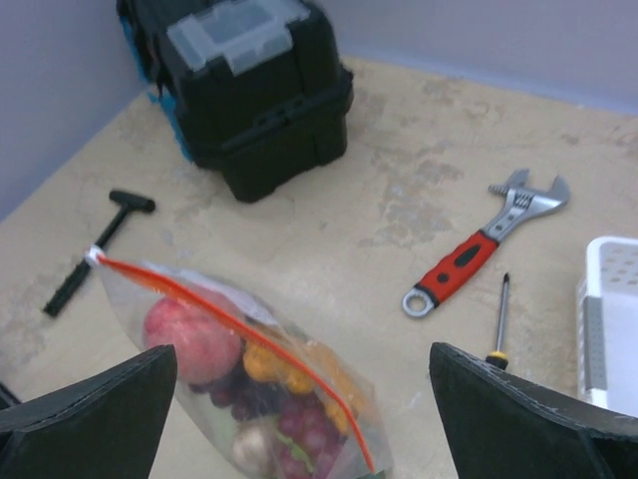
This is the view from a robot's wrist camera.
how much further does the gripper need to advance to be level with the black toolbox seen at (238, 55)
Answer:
14.7in
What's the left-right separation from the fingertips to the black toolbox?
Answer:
2.5in left
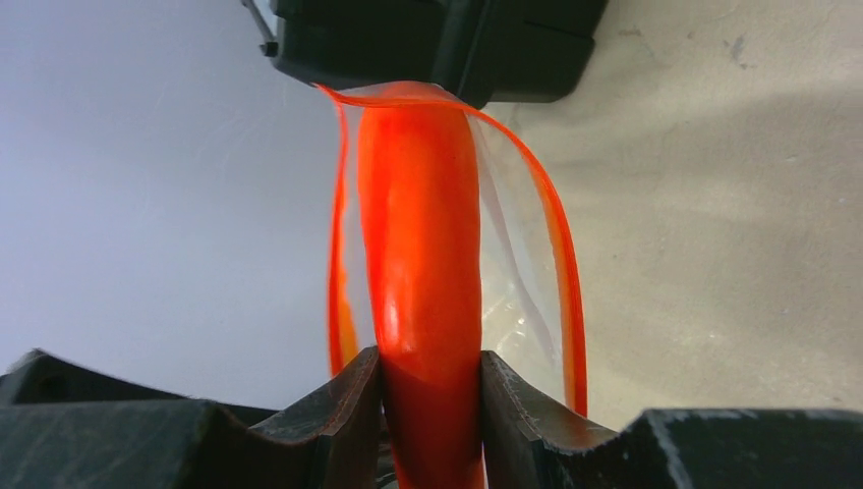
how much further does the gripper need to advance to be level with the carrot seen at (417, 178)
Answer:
0.8in
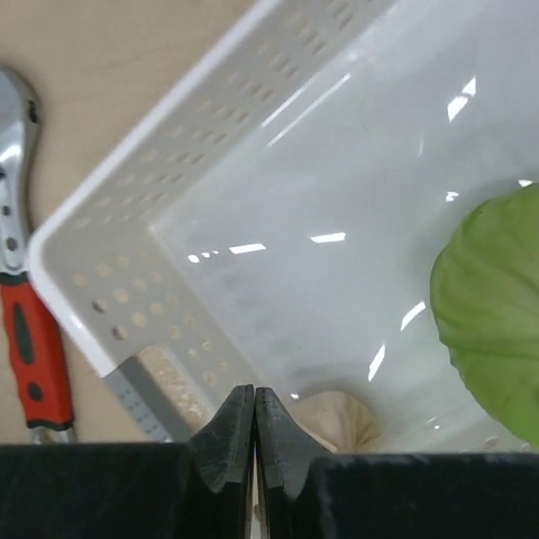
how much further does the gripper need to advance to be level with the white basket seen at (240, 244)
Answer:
4.8in
